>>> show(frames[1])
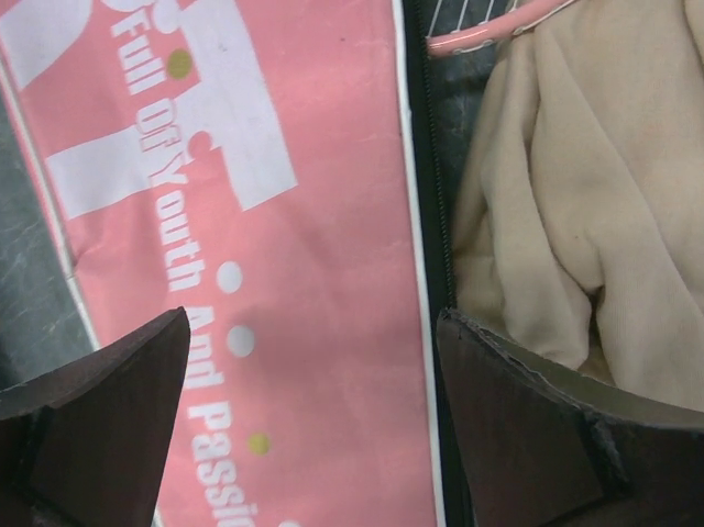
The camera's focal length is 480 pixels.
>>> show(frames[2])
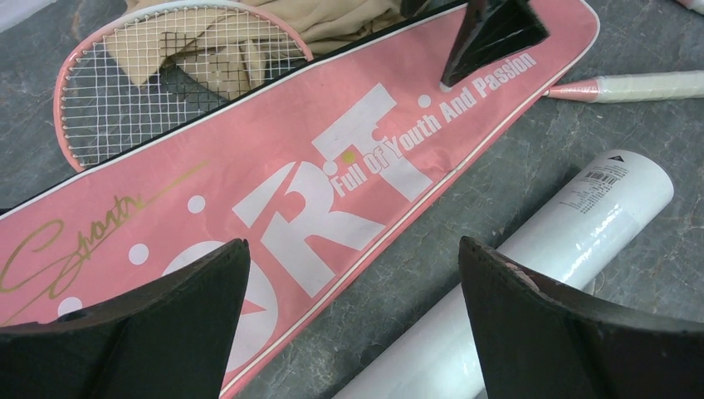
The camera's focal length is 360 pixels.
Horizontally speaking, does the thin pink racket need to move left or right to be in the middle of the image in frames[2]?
right
